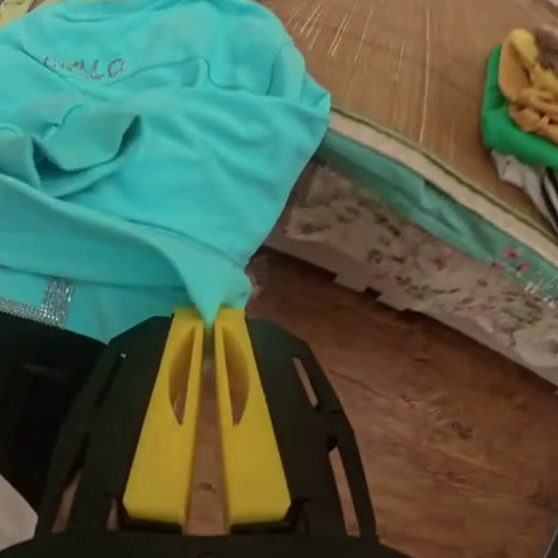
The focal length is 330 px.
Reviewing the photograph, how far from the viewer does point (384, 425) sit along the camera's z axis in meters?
0.843

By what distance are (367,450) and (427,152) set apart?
0.748m

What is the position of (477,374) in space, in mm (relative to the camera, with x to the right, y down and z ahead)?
(647, 280, 937)

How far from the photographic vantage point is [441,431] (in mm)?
864

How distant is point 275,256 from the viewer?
3.050ft

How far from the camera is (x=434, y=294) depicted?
1.799 ft

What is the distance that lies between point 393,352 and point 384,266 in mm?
430

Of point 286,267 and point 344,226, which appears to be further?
point 286,267

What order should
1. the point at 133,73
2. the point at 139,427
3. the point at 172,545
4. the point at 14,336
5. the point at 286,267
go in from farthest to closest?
the point at 286,267 > the point at 133,73 > the point at 14,336 > the point at 139,427 > the point at 172,545

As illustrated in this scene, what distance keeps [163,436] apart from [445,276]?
52.5 centimetres

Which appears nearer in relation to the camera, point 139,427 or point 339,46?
point 139,427

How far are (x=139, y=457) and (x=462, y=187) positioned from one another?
1.499 feet

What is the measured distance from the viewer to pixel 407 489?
79.8 centimetres

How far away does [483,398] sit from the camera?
0.918m

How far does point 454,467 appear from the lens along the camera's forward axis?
839 mm

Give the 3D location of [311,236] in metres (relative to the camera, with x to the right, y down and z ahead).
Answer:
(0.062, -0.079, 0.619)

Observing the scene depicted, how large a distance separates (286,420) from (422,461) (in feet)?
3.251

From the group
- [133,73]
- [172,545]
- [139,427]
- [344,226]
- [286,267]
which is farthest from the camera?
[286,267]

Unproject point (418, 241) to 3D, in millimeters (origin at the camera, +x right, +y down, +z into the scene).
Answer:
(205, -56, 468)

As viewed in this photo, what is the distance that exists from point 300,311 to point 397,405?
0.383 meters

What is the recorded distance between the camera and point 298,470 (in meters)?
0.064

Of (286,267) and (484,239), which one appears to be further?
(286,267)

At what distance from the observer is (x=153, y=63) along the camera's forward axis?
1.056 ft
